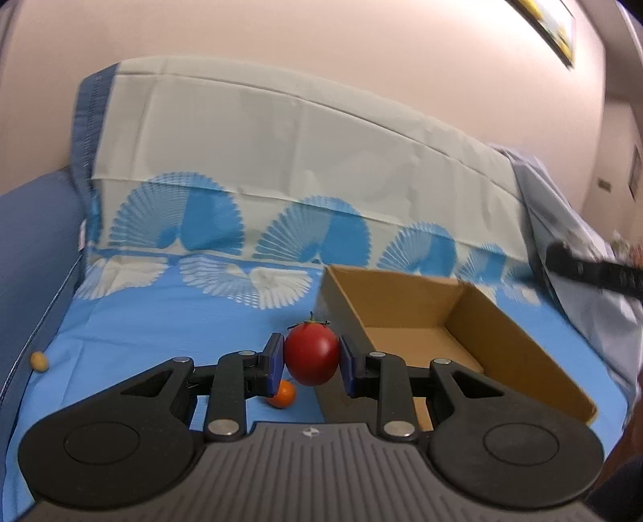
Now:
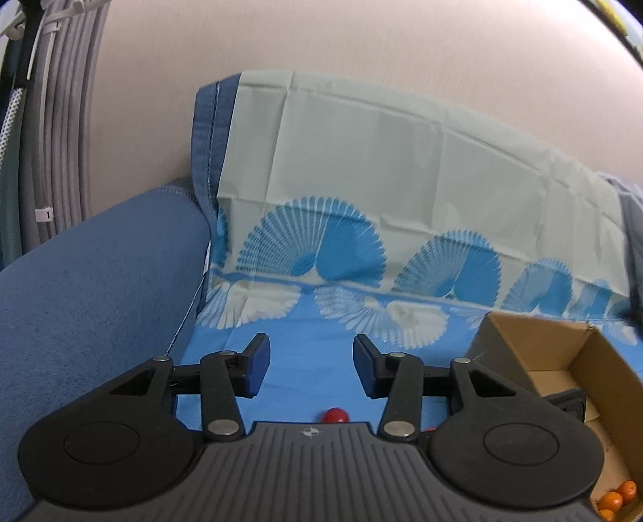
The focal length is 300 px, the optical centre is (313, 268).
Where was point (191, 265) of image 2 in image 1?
[63, 243]
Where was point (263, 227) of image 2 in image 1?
[130, 203]
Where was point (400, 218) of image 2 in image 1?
[258, 187]
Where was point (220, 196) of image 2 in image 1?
[94, 177]
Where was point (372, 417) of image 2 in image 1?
hidden
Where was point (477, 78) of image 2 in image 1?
[355, 55]
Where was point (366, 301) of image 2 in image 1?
[229, 269]
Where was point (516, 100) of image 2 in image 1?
[397, 76]
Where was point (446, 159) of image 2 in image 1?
[305, 130]
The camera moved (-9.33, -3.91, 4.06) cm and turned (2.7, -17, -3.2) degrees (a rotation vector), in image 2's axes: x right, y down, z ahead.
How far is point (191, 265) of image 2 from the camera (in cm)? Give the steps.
Match in image 1: (63, 243)
Lens distortion: too large to triangulate
Estimated depth ~ 41.9 cm
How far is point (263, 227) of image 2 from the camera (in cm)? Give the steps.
Match in image 1: (130, 203)
Lens distortion: too large to triangulate
Estimated depth ~ 52.2 cm
